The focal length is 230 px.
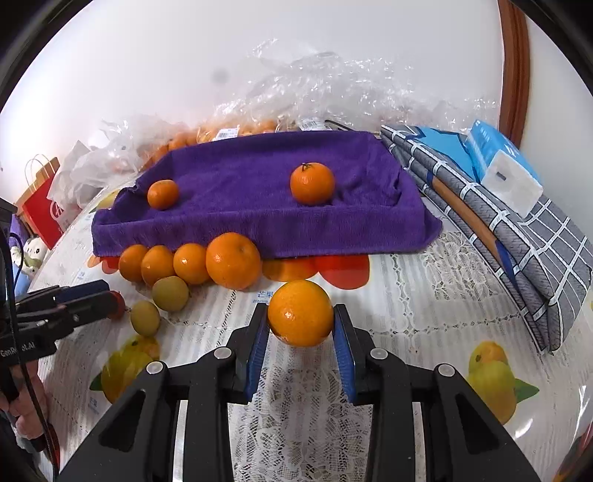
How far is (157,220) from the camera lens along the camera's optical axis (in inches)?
6.73

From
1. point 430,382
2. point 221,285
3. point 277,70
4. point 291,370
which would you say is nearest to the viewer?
point 430,382

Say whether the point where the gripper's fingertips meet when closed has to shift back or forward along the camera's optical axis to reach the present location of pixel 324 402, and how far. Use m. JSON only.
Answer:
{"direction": "back", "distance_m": 0.026}

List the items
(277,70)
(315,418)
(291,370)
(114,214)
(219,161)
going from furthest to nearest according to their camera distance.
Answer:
1. (277,70)
2. (219,161)
3. (114,214)
4. (291,370)
5. (315,418)

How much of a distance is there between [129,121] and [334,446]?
1.571 feet

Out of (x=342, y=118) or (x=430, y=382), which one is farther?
(x=342, y=118)

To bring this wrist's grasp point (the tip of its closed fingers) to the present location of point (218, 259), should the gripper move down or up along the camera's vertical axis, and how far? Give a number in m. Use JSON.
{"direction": "up", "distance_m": 0.032}

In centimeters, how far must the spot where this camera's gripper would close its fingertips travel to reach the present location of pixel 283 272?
4.9

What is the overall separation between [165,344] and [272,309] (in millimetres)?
91

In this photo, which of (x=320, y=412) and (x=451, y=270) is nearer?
(x=320, y=412)

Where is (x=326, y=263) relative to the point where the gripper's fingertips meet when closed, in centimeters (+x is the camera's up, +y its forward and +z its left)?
(2.8, 4.4, -1.8)

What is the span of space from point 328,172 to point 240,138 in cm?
18.7

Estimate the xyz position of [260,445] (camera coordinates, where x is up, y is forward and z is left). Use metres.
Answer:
(-0.099, 0.086, 0.021)

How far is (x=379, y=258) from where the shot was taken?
0.172m

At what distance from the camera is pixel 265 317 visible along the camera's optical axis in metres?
0.107

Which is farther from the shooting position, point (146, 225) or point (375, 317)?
point (146, 225)

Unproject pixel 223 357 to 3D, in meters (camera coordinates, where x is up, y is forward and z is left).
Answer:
(-0.038, 0.073, 0.028)

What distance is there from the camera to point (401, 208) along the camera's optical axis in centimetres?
15.6

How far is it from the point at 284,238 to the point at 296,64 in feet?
1.306

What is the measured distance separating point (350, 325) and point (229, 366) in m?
0.054

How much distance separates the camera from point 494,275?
0.147m

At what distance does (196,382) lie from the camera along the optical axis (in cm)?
6.0

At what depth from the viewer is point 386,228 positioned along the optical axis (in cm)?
16.0

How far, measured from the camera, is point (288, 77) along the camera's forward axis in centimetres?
35.1

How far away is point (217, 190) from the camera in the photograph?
10.04 inches

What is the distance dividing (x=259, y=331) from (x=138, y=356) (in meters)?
0.109

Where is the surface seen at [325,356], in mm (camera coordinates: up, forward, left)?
(-61, 123, -15)
